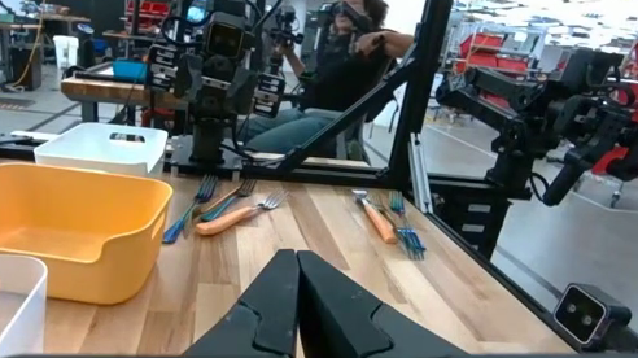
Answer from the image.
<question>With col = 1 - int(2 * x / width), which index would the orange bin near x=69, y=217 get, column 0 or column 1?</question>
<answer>Column 1</answer>
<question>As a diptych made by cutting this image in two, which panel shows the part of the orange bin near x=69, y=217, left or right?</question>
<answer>Left</answer>
